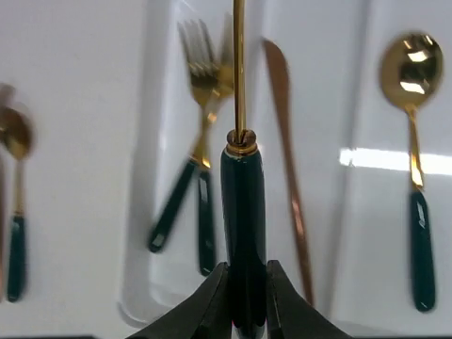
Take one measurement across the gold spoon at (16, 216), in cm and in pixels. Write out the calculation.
Actual size: about 18.0 cm
Endpoints: (16, 112), (16, 300)
Size in pixels = 300 - 112 = 188 px
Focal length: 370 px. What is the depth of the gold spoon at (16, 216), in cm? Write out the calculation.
Depth = focal length * actual size / size in pixels = 370 * 18.0 / 188 = 35.4 cm
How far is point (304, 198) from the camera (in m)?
0.276
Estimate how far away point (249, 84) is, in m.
0.282
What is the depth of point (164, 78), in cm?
30.5
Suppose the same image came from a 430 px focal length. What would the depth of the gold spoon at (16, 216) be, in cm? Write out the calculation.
Depth = focal length * actual size / size in pixels = 430 * 18.0 / 188 = 41.2 cm
